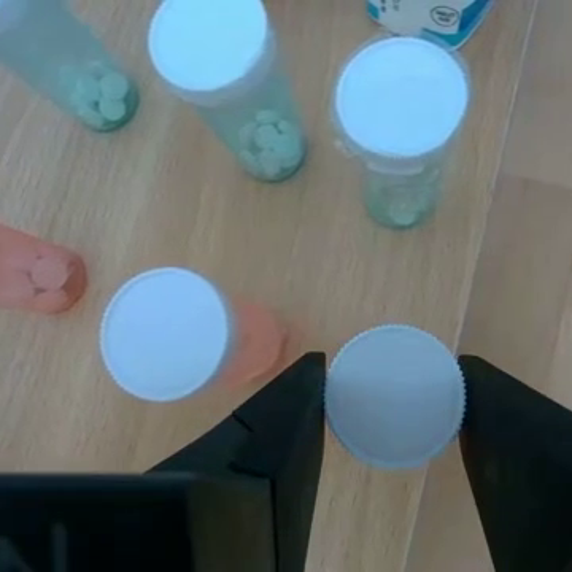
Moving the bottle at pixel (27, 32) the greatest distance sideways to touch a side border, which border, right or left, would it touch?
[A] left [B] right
[B] right
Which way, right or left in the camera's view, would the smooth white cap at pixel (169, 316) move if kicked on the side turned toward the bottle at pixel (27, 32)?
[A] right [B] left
[A] right
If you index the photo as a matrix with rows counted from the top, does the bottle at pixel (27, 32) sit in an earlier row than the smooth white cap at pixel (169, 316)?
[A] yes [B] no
[A] yes
